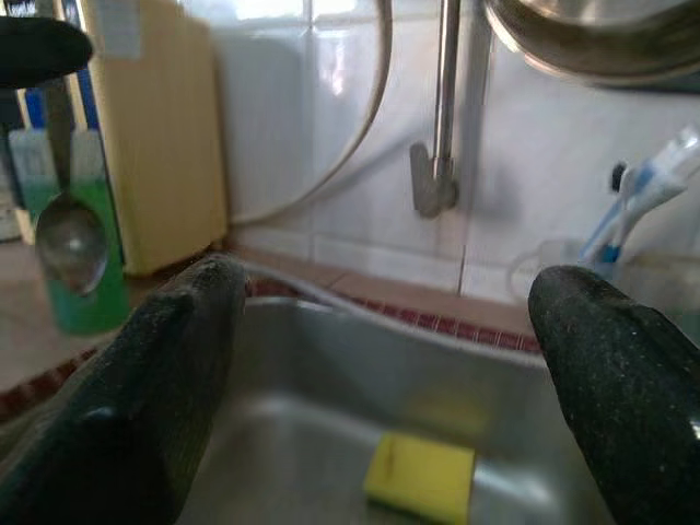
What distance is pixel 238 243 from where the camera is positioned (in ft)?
1.994

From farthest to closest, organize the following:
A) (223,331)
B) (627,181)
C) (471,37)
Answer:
(471,37) > (627,181) > (223,331)

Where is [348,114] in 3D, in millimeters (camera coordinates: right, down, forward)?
(-3, -157, 485)

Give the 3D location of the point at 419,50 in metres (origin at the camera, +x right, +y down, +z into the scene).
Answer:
(0.067, -0.202, 0.431)

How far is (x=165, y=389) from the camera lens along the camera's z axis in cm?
6.3

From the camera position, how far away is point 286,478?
0.442m

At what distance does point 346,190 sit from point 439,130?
14.0 centimetres

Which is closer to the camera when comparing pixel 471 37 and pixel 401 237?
pixel 471 37

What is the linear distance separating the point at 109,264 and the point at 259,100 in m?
0.266

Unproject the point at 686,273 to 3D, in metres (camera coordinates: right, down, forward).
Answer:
(0.234, 0.012, 0.305)

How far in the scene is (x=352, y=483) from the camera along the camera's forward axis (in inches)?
17.11

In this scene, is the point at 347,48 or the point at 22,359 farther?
the point at 347,48

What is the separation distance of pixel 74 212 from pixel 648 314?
38.4cm

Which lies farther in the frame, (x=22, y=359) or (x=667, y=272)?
(x=22, y=359)

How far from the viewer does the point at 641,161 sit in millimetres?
375

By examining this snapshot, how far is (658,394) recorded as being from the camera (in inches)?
2.40

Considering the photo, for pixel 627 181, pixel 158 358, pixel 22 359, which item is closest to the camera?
pixel 158 358

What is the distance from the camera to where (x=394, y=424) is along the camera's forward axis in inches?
18.30

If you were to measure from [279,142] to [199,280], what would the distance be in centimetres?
47.8

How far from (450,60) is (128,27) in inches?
11.65

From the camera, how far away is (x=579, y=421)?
0.261 feet

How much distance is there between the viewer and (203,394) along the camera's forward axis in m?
0.076

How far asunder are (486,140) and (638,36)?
0.485 ft
